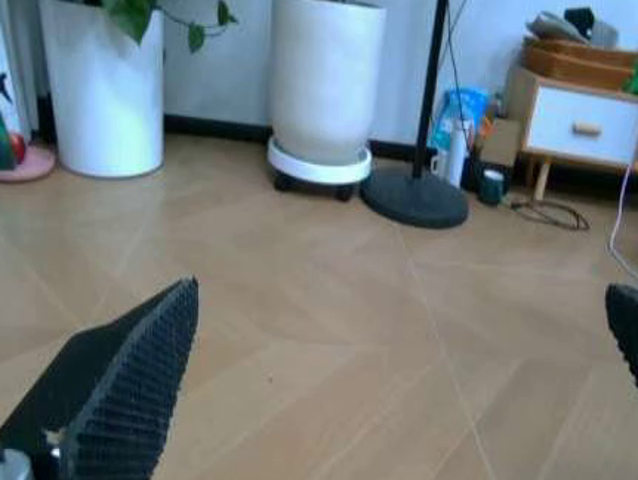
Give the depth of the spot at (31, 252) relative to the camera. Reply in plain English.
The distance from the camera to the spot at (31, 252) is 127.1 centimeters.

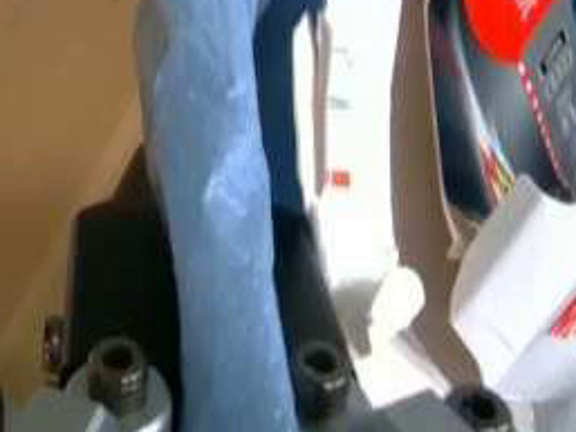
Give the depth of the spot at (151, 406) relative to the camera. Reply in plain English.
The distance from the camera to the spot at (151, 406) is 9.2 centimeters.

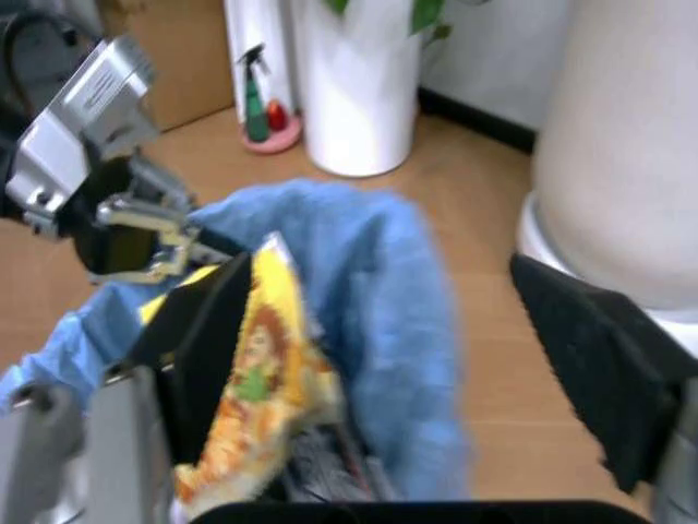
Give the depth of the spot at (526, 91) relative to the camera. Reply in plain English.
The distance from the camera to the spot at (526, 91) is 109.0 centimeters.

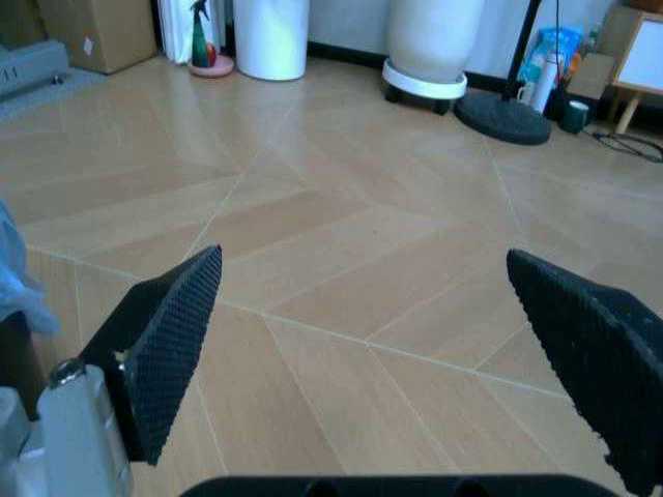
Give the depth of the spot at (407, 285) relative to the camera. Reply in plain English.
The distance from the camera to the spot at (407, 285) is 74.8 centimeters.

